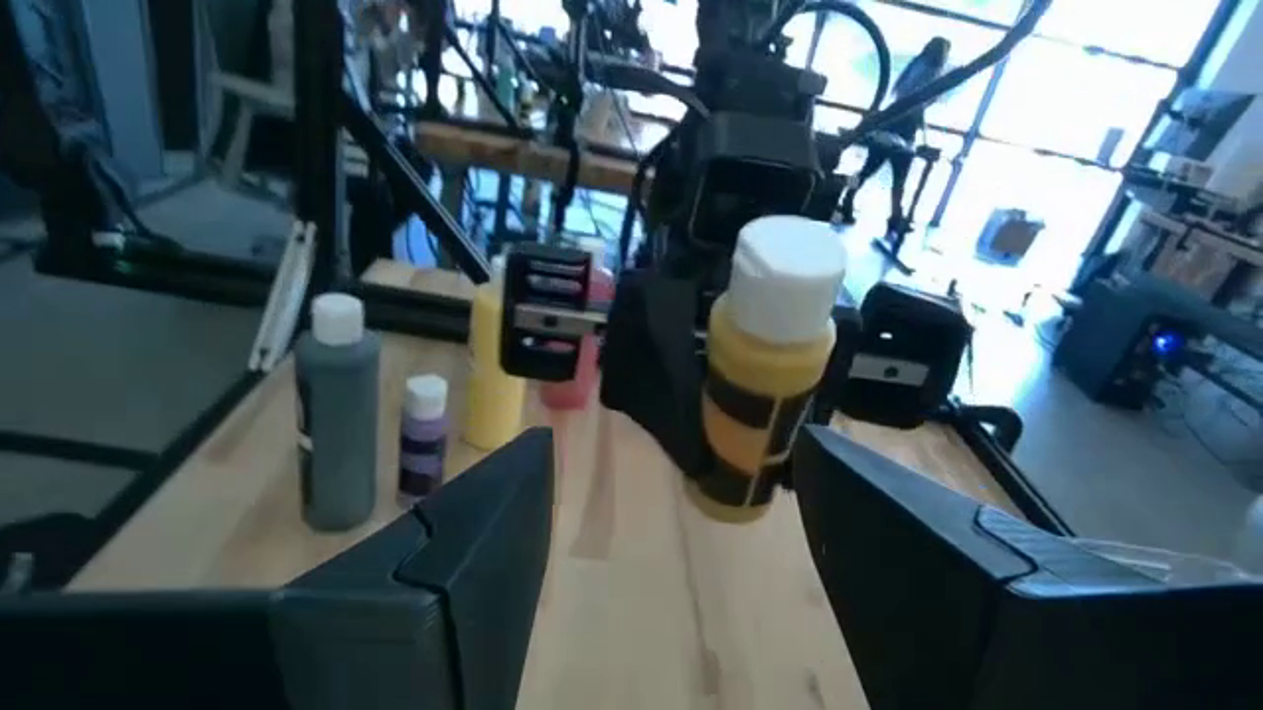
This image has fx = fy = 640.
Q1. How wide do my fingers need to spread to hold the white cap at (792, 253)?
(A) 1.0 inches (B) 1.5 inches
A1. A

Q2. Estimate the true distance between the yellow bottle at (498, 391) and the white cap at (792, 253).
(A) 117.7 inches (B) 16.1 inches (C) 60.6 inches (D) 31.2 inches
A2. B

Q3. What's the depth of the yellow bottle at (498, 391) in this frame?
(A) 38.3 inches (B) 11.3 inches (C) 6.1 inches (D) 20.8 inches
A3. D

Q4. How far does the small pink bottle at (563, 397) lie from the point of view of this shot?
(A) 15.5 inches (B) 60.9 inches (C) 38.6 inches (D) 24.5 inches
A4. D

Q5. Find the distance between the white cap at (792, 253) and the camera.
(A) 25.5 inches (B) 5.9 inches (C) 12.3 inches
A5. B

